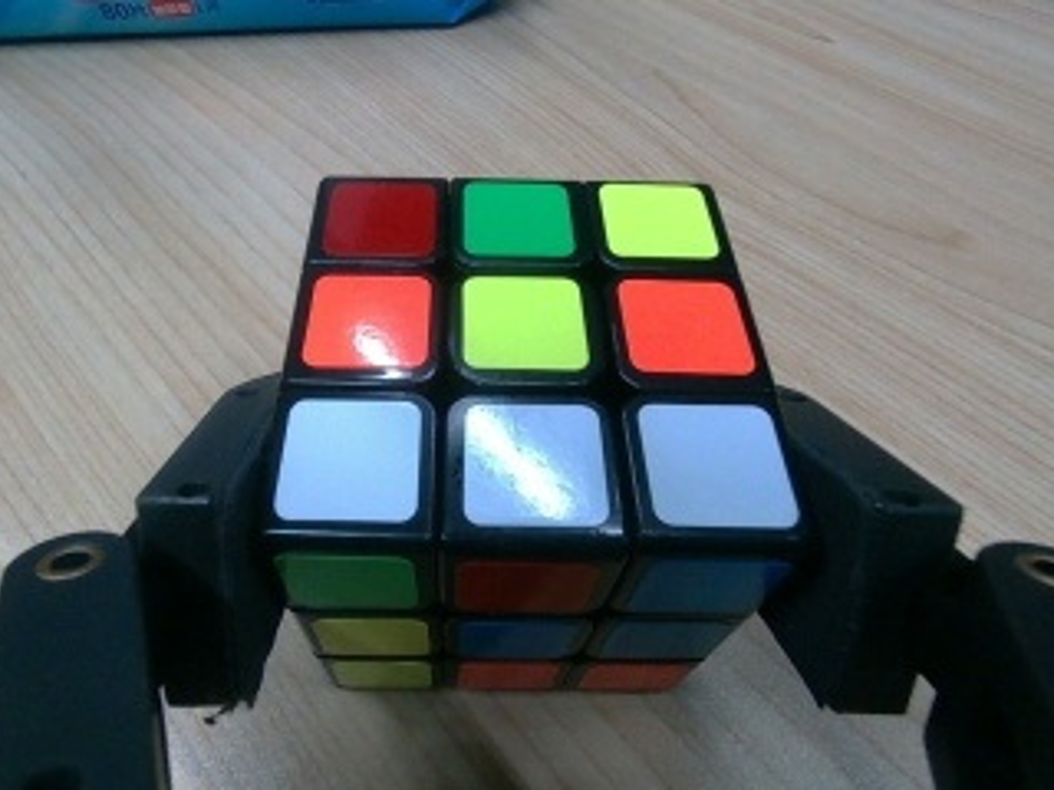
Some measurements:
Q: Give me the width of the cube, please. Report lengths in cm.
A: Somewhere near 5.0 cm.
